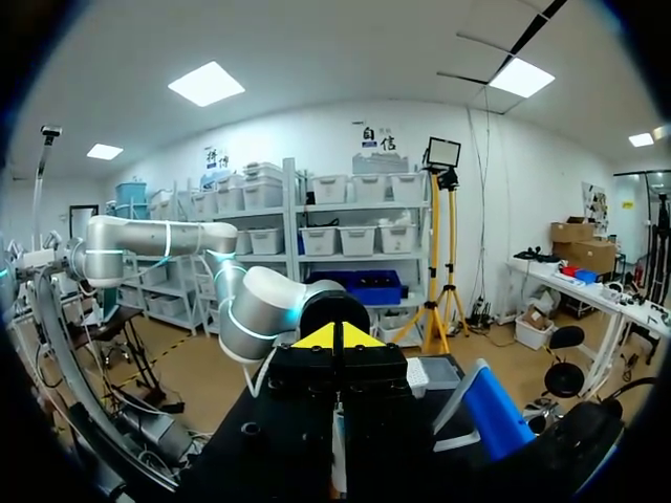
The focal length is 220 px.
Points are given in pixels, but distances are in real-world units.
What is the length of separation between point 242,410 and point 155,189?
142.35 inches

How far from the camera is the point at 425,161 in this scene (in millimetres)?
1448

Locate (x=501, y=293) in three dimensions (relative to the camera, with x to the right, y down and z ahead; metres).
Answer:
(2.041, 0.620, 2.199)

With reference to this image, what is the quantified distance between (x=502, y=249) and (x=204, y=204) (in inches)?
132.29

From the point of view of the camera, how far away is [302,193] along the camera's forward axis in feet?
6.871

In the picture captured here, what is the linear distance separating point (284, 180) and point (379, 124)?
125.1 centimetres

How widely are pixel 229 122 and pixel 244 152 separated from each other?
1.890ft

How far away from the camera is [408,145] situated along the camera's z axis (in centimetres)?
215.0

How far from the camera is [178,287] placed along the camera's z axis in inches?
86.96

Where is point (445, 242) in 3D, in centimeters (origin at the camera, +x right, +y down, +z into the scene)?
(111.8, -2.4, 217.5)

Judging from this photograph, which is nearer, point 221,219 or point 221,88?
point 221,88

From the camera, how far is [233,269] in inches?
20.06

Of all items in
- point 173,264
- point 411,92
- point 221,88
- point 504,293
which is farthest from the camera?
point 173,264

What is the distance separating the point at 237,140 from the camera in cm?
232.7

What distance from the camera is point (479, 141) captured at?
2042 mm

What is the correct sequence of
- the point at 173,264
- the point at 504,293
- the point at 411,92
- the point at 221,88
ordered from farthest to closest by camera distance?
the point at 173,264 → the point at 504,293 → the point at 411,92 → the point at 221,88

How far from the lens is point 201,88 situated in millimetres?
1394

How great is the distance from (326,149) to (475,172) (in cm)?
171.1

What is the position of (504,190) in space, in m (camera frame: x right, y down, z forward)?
(1.995, -0.662, 2.075)

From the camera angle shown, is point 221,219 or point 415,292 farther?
point 221,219

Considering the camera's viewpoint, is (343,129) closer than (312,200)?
No

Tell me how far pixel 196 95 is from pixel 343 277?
2.446 m

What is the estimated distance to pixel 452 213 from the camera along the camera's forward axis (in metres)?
1.796
